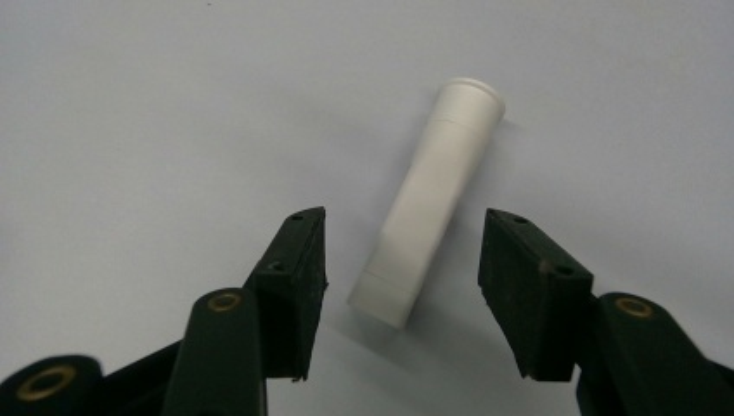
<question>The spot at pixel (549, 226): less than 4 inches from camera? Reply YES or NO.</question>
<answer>NO.</answer>
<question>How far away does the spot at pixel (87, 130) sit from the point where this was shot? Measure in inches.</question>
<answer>~6.5 inches.</answer>
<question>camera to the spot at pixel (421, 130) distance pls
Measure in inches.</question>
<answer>~6.3 inches.</answer>
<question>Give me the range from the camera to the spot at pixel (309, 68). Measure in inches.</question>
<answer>~6.7 inches.</answer>
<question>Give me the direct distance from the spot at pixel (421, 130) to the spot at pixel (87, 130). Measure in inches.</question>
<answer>~5.8 inches.</answer>
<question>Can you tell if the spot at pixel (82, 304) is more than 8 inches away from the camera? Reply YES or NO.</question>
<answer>NO.</answer>
